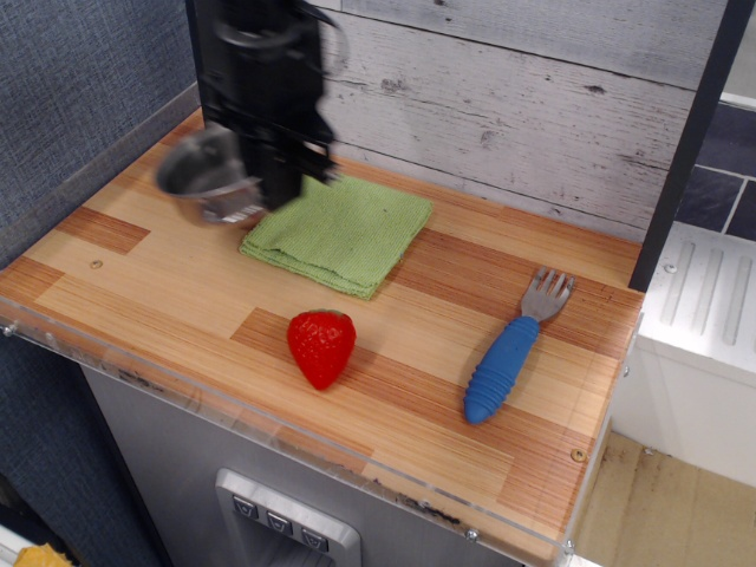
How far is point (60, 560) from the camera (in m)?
0.26
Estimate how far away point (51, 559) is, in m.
0.26
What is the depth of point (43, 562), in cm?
25.5
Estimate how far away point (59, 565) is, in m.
0.25
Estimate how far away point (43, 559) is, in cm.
25.6
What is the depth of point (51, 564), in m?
0.26
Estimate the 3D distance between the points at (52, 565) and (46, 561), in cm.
0.3
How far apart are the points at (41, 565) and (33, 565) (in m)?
0.003
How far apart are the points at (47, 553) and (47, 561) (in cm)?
0.3
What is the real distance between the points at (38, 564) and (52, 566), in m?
0.006
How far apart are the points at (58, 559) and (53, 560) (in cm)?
0.2
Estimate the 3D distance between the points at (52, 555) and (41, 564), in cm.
0.4
